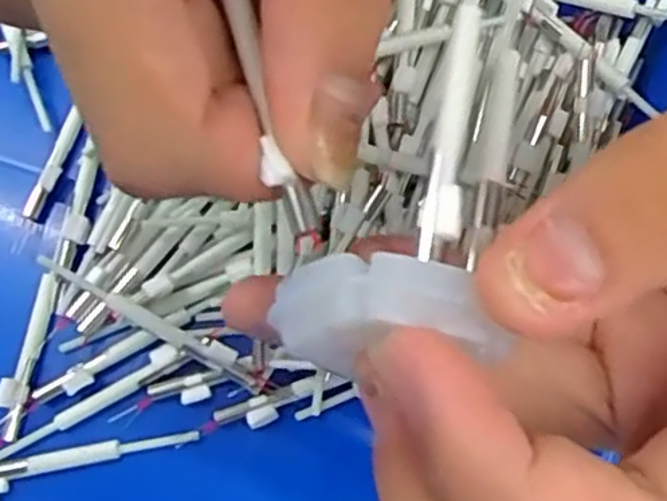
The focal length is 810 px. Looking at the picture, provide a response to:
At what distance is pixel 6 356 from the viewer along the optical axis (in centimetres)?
23.5

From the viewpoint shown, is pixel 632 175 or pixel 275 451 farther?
pixel 275 451

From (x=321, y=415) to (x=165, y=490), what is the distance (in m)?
0.048

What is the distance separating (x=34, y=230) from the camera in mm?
244

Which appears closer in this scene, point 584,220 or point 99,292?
point 584,220

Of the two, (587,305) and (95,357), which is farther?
(95,357)

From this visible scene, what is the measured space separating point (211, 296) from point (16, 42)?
0.098m

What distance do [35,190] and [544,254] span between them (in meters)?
0.183

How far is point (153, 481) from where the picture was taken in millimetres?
227

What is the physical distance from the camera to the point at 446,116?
0.122 metres

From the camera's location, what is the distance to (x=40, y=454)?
0.744 feet

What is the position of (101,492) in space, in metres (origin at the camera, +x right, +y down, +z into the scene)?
(-0.064, 0.067, 0.226)

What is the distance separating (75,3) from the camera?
11.4 cm

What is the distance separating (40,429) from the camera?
23.0 centimetres

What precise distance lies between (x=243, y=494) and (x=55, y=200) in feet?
0.341

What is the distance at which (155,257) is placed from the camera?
0.238 m

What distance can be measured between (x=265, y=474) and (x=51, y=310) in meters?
0.078

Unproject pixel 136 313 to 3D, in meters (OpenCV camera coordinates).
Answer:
(-0.056, 0.018, 0.233)

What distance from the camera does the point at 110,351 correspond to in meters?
0.233

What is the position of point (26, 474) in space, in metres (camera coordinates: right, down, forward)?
(-0.084, 0.061, 0.225)
